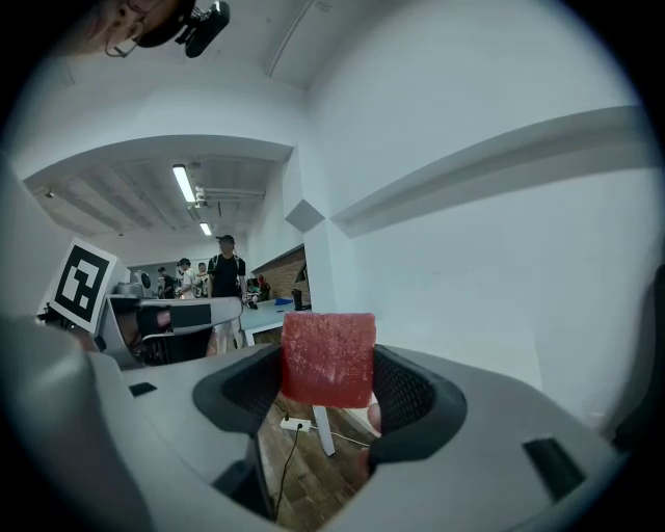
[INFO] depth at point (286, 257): 2.57 metres
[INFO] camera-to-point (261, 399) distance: 0.07 metres
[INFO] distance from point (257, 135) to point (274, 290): 2.99 metres
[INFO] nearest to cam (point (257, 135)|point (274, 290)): point (257, 135)
